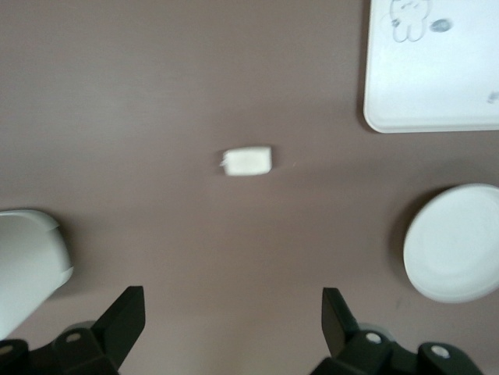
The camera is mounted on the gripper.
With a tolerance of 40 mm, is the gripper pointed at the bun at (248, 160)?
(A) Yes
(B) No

B

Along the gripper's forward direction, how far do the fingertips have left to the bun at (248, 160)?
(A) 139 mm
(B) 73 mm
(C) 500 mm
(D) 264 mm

D

